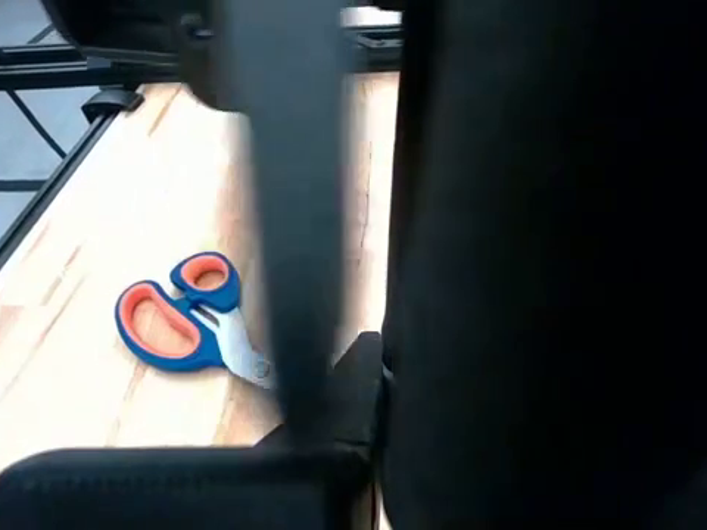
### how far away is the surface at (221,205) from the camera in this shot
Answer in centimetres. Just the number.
37.2

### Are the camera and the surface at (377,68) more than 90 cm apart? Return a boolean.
False

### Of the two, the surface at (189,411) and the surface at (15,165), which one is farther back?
surface at (15,165)

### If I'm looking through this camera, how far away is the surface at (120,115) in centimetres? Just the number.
48.4

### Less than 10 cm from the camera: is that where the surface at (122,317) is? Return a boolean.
False

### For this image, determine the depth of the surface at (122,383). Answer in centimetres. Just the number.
27.0

